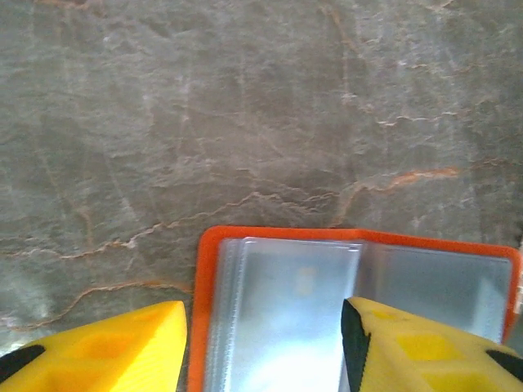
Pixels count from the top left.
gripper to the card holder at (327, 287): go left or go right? right
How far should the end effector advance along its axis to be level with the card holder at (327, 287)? 3.4 centimeters
